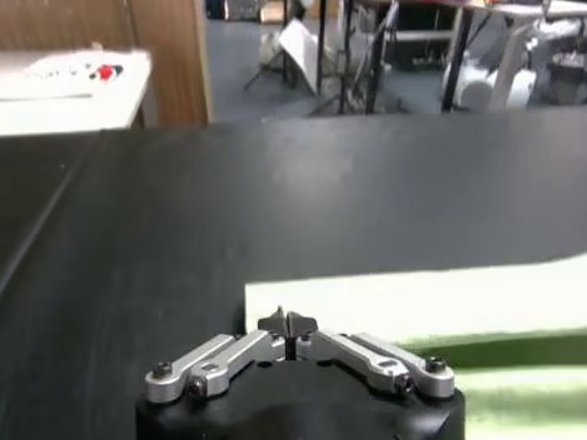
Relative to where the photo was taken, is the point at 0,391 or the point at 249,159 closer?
the point at 0,391

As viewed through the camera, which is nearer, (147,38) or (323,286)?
(323,286)

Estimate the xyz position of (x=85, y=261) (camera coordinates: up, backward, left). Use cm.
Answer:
(-3.7, -35.0, 18.3)

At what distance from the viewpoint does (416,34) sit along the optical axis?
372.2cm

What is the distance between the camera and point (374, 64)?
2.245 metres

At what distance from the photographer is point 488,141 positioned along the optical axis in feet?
1.900

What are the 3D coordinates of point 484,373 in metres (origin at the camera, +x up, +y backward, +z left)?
(-0.095, -0.259, -0.118)

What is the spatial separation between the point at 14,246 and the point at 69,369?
168mm

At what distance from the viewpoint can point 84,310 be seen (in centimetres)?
30.4

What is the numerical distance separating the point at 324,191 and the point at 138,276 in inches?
8.69

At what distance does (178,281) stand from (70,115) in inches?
18.67

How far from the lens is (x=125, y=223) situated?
1.315 ft

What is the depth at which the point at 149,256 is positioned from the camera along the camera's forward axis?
36.0 cm

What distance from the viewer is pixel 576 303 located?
29.1 centimetres

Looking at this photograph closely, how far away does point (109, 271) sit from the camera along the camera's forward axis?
1.118 ft

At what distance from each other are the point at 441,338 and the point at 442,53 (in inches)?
163.95

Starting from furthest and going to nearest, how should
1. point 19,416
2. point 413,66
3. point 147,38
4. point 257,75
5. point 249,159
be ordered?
point 413,66, point 257,75, point 147,38, point 249,159, point 19,416

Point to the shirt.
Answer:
[495,306]
